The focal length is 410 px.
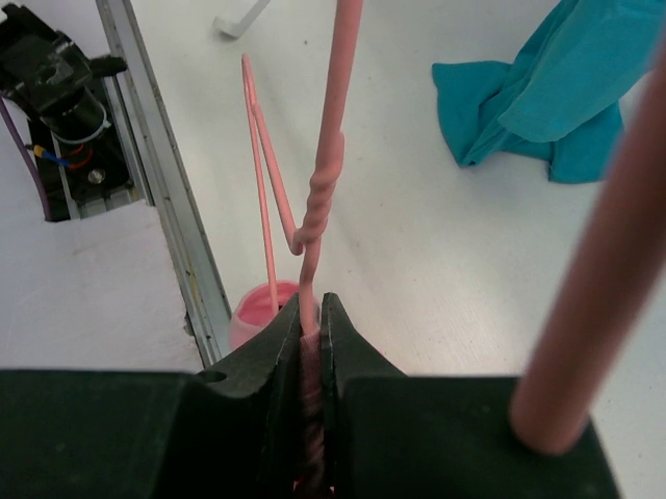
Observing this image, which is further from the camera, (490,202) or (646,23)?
(490,202)

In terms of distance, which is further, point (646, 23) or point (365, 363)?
point (646, 23)

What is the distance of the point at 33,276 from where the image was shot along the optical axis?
44.4 centimetres

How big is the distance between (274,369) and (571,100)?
26.5 cm

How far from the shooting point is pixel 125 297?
1.428 ft

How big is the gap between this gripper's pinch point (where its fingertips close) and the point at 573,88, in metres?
0.215

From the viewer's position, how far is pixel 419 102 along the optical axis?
1.746 feet

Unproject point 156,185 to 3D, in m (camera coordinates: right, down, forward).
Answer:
(-0.215, -0.085, 0.493)

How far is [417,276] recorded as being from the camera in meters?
0.453

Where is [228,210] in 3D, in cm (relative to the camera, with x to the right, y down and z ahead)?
(-12.2, -5.3, 47.4)

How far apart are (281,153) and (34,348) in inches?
13.48

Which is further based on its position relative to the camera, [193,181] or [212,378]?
[193,181]

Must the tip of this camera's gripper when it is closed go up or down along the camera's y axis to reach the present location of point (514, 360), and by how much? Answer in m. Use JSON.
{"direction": "down", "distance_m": 0.093}

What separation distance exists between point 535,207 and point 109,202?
1.649ft

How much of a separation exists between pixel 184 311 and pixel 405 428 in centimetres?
43.0

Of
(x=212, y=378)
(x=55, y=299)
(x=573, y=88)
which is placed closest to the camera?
(x=212, y=378)

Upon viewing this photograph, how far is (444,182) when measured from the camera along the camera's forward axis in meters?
0.493

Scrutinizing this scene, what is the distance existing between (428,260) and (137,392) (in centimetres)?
44.3

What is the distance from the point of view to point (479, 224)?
0.475m

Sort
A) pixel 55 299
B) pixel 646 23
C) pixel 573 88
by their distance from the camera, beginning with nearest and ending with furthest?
pixel 646 23 < pixel 573 88 < pixel 55 299

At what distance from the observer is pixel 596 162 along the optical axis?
482mm

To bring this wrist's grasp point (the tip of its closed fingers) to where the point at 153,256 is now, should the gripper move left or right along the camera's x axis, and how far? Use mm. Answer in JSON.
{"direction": "left", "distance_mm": 193}

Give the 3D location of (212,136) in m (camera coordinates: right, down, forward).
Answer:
(-0.151, -0.149, 0.508)

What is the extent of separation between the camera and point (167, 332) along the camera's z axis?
422 mm

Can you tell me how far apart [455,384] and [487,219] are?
477 millimetres

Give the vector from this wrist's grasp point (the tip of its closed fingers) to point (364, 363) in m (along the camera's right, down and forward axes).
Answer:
(0.013, 0.006, -0.066)

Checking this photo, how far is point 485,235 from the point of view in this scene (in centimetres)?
47.0
